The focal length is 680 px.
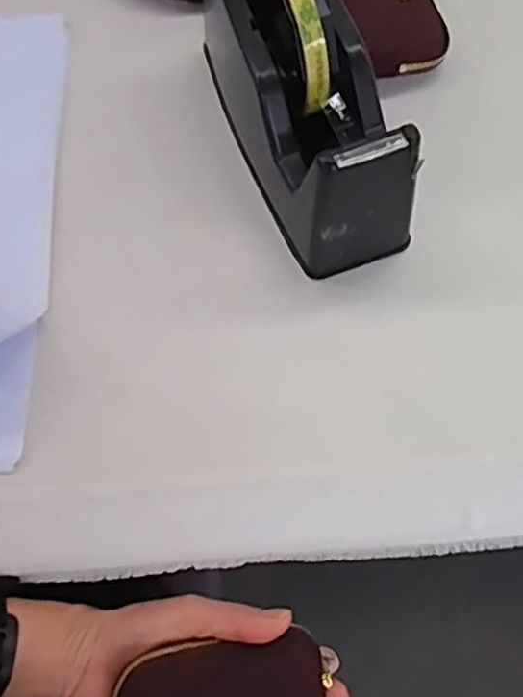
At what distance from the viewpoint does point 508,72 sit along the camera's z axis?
492 mm

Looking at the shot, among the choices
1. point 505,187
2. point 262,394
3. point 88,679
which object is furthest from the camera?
point 505,187

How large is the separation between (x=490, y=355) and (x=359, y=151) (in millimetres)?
145

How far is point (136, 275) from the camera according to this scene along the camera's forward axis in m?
0.434

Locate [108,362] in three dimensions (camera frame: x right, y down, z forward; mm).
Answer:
(-91, 10, 410)

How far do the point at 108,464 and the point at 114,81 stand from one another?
27.2 cm

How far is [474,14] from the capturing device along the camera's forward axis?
0.506 meters

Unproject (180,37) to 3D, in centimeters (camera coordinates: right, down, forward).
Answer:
(-5.7, -22.0, 50.0)

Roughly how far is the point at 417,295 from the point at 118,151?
22.1 centimetres

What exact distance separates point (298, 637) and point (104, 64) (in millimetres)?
399

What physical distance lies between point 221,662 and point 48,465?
14.2 centimetres

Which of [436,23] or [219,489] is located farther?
[436,23]

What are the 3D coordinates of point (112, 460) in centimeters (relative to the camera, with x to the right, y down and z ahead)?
(-8.4, 6.3, 38.1)

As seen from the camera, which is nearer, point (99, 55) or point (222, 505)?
point (222, 505)

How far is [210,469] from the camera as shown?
1.250 ft

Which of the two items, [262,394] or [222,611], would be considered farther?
[262,394]

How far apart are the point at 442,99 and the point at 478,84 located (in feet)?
0.105

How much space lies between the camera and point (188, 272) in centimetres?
43.7

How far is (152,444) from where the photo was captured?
1.275 feet

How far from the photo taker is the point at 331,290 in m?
0.423

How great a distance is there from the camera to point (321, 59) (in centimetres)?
37.8

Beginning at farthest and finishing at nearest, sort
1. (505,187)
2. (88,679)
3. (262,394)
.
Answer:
(505,187) > (262,394) > (88,679)

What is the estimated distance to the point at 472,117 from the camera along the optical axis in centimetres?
47.2
